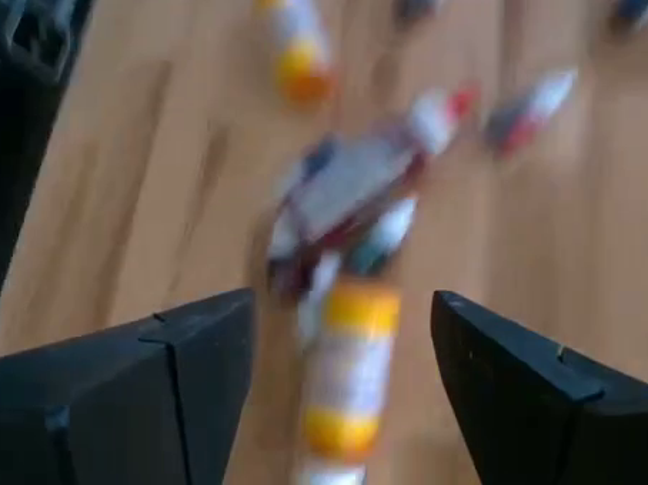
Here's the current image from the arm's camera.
Input: Project the fingertip-to-yellow-orange bottle at (340, 371) vector onto the approach axis: how long is it? Give it in mm. Roughly is fine. Tell me briefly.
Output: 79 millimeters.
Input: How much do I need to move up or down, in my own frame, to center the gripper on the yellow-orange bottle at (340, 371)? Give it in mm. Roughly is fine. Tell me briefly.
Output: About 80 millimeters down.
